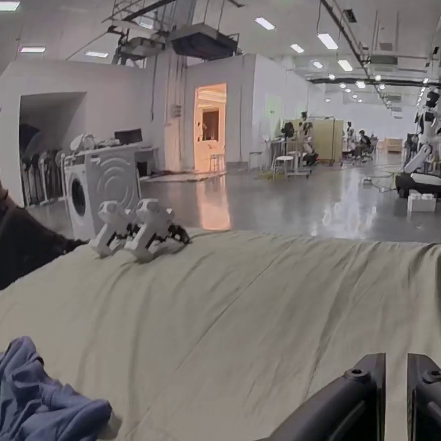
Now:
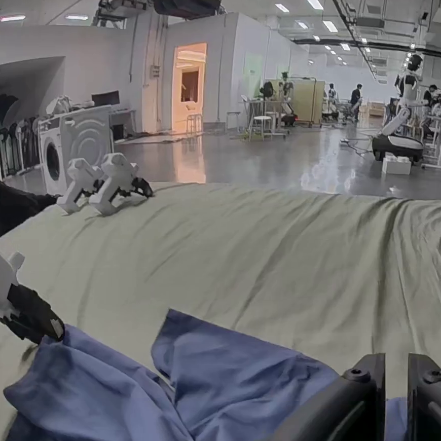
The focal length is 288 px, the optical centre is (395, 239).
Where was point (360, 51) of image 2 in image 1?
[375, 89]
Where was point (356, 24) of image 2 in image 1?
[370, 61]
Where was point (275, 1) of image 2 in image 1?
[290, 41]
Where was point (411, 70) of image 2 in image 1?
[430, 107]
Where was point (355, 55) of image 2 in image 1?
[370, 92]
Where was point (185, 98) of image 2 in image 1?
[206, 137]
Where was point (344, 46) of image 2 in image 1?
[360, 84]
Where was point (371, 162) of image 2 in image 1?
[395, 200]
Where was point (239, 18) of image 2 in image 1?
[256, 59]
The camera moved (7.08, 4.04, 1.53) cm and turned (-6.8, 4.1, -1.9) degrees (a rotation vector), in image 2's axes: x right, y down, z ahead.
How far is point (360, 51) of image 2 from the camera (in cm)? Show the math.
Match in image 1: (375, 89)
Lens distortion: too large to triangulate
Depth by eye ≈ 596.0 cm
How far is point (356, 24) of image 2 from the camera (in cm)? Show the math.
Match in image 1: (370, 61)
Lens distortion: too large to triangulate
Depth by eye ≈ 580.0 cm
